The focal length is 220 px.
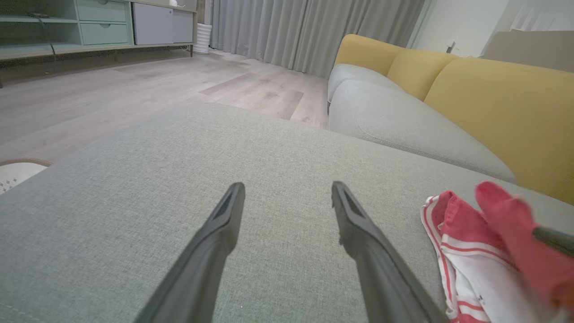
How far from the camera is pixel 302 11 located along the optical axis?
3.234 metres

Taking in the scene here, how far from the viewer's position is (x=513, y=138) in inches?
30.13

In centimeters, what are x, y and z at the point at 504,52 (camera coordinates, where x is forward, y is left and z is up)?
(131.9, -139.0, 76.1)

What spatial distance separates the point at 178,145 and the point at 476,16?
2504mm

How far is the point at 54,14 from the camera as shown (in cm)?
128.4

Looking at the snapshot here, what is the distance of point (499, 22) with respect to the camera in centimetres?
141.0

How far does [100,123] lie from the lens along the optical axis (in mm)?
1016

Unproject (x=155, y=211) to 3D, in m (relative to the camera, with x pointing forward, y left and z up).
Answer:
(0.215, 0.131, -0.041)

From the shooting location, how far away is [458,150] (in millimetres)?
675

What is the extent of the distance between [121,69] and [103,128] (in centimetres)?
111.2

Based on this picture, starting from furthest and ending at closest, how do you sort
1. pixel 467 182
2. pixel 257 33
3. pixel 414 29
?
pixel 257 33, pixel 414 29, pixel 467 182

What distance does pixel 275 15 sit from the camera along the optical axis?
332.2 centimetres

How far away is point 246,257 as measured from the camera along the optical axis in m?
0.196

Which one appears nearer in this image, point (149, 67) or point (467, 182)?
point (467, 182)

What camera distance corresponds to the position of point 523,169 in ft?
2.267

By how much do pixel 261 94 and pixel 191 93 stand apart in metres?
0.615

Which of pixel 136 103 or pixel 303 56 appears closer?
pixel 136 103

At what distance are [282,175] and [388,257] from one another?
0.234m

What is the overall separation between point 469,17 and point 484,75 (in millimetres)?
1319

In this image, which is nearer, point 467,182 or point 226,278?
point 226,278

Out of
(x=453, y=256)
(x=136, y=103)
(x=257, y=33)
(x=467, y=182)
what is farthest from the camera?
(x=257, y=33)

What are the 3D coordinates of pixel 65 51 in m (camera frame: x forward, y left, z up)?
(1.318, 1.422, 0.769)

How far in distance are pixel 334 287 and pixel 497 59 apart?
77.45 inches
